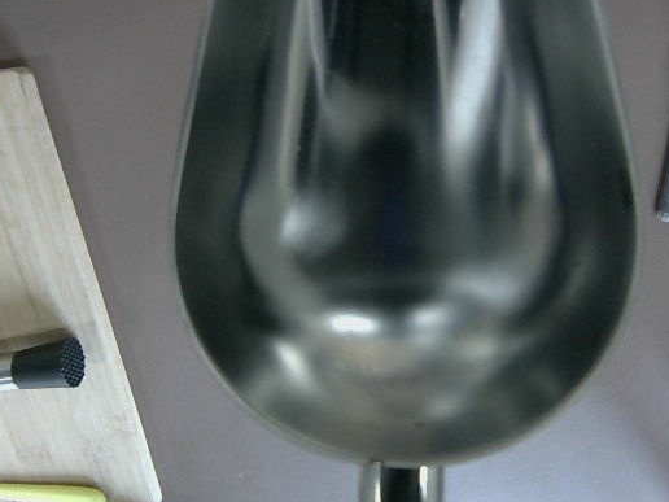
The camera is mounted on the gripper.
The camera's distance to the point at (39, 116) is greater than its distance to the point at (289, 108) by 0.23 m.
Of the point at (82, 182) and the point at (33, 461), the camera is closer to the point at (82, 182).
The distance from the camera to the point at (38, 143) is 0.35 m.
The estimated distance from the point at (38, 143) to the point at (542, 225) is 0.32 m.
